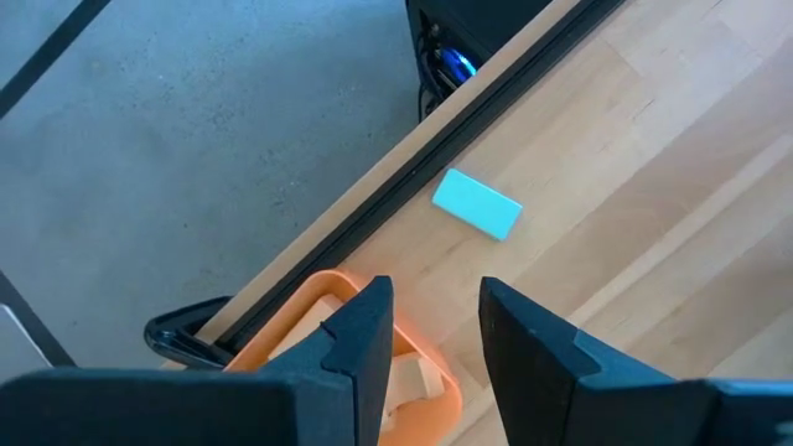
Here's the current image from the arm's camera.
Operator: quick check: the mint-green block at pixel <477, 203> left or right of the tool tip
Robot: right
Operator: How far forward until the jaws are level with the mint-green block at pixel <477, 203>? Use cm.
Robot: 18.9
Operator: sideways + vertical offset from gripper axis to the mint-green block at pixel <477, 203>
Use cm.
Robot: 4.7 right and 3.0 down
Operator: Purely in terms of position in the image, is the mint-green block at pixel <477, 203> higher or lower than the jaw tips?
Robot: higher
